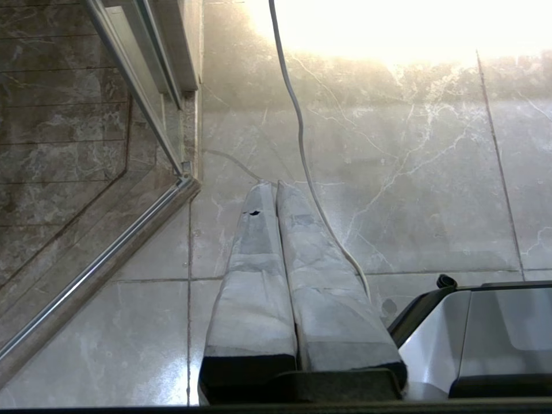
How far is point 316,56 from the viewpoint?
735mm

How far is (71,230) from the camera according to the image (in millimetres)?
580

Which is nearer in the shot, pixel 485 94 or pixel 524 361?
pixel 524 361

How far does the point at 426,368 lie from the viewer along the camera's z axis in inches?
15.53

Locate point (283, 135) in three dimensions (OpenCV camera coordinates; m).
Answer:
(0.009, -0.131, 0.686)

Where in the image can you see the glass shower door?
(144,103)

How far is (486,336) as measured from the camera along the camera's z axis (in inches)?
15.97

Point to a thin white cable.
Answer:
(301, 144)

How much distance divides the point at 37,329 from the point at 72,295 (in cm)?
6.8

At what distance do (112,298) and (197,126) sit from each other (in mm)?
324

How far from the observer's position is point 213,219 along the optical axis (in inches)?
24.86

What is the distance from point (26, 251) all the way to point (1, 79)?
13.25 inches

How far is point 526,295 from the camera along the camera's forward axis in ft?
1.387

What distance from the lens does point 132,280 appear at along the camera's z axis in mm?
586

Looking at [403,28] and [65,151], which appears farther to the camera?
[403,28]

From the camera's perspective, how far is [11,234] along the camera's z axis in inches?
22.23

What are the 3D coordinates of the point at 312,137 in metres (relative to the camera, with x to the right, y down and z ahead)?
(0.063, -0.128, 0.691)

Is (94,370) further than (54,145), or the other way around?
(54,145)

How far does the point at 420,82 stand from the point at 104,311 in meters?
0.704
